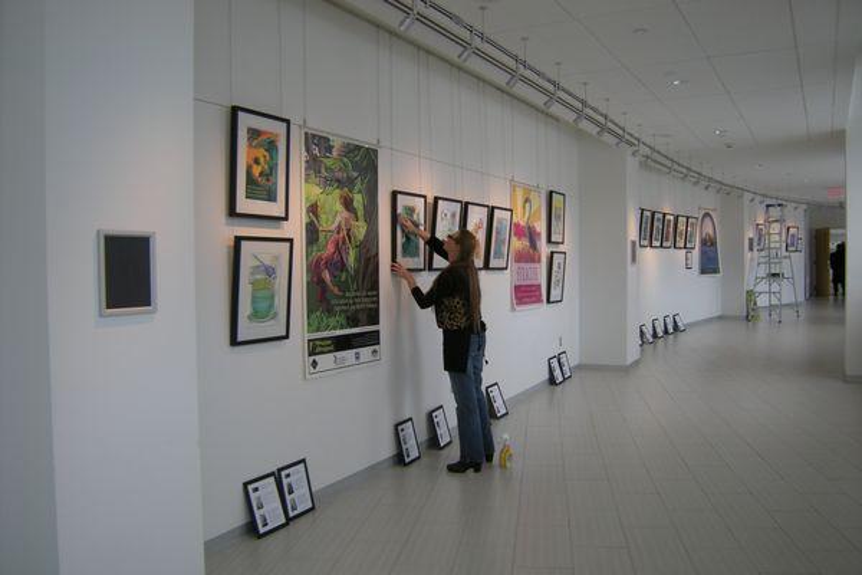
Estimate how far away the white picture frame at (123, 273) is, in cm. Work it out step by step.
Edges: (126, 232), (128, 314)
Actual size ~ 34.3 cm
Apparent size = sqrt((128 - 126)**2 + (314 - 232)**2) = 82 px
Focal length ~ 670 px
Depth = focal length * actual size / apparent size = 670 * 34.3 / 82 = 280.3 cm
